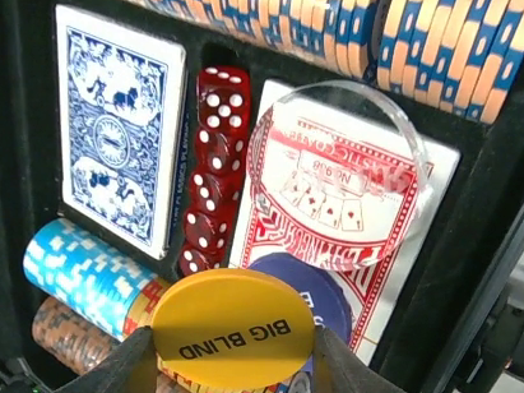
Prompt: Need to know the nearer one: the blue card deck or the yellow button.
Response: The yellow button.

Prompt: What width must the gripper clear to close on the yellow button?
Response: Approx. 4.6cm.

